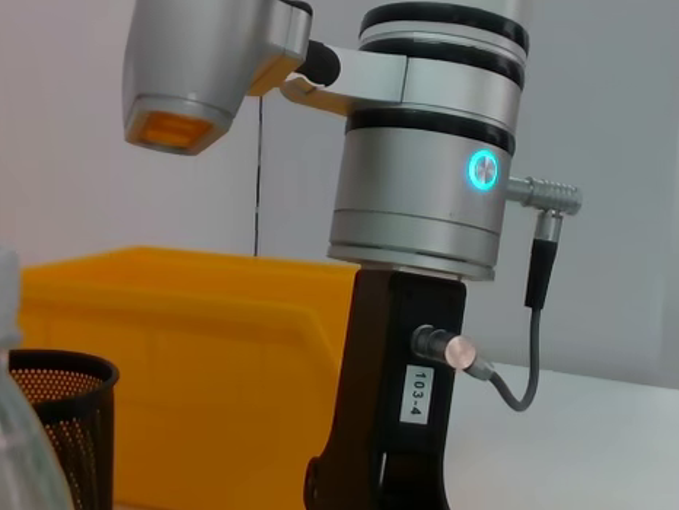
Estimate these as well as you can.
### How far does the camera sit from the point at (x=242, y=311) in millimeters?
approximately 428mm

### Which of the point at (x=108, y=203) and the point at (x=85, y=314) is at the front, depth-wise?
the point at (x=85, y=314)

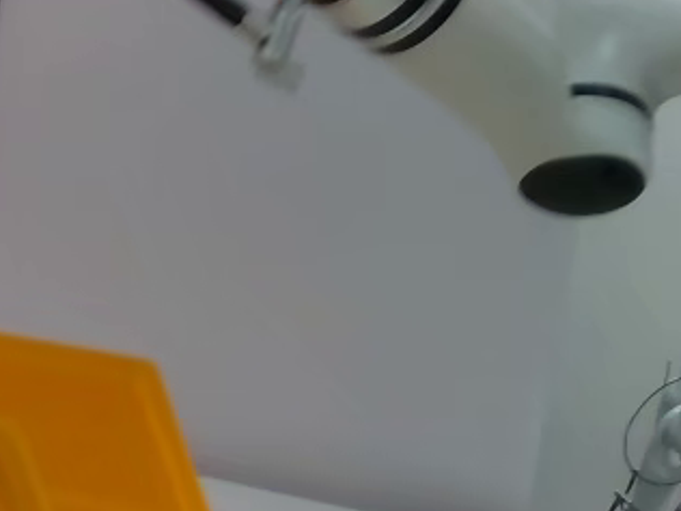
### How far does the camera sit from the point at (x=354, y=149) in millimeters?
approximately 831mm

